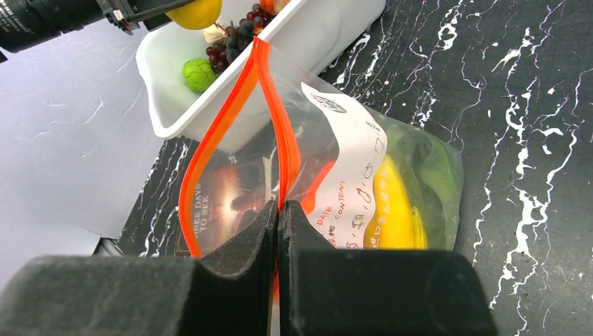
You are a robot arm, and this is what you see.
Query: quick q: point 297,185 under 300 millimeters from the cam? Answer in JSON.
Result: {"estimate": true}
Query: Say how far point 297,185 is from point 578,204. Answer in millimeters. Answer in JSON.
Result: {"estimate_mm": 294}
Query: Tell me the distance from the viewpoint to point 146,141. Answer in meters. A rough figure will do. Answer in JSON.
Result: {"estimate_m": 0.73}
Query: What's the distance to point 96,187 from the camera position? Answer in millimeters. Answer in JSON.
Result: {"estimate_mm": 680}
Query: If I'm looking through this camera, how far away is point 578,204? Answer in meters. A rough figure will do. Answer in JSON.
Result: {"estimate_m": 0.28}
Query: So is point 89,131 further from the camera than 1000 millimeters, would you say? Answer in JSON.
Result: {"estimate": false}
